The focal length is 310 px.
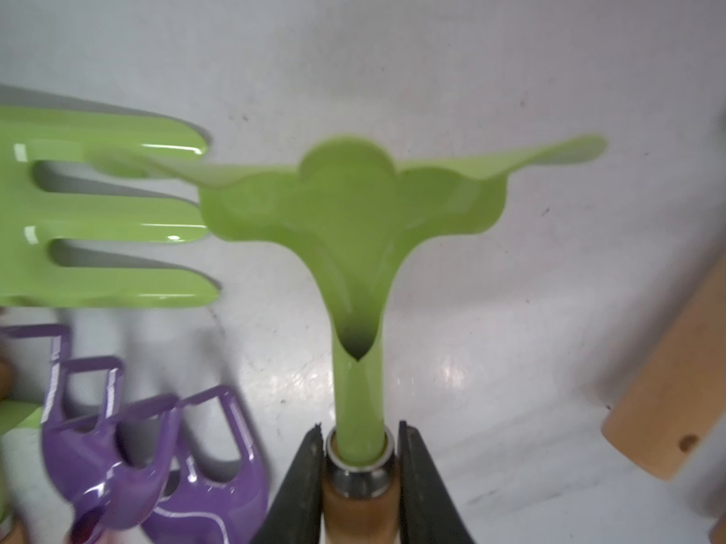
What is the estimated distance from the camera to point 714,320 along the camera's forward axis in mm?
98

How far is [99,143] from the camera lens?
102 mm

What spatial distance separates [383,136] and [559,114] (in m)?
0.057

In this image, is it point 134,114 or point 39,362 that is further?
point 39,362

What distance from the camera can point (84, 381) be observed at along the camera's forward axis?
135mm

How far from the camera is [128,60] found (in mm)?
100

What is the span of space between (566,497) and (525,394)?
0.059m

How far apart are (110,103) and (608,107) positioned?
165mm

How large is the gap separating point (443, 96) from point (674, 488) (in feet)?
0.621

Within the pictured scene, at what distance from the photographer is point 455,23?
0.094 m

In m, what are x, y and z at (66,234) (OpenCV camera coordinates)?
(-0.107, -0.013, 0.110)

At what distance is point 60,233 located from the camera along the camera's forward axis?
0.362 feet

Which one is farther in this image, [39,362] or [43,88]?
[39,362]

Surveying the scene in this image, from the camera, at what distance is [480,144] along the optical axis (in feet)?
0.336

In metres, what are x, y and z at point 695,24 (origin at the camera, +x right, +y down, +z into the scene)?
(0.100, -0.069, 0.091)

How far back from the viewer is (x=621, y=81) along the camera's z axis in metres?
0.096

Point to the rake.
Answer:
(350, 212)

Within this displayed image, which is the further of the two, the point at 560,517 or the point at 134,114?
the point at 560,517
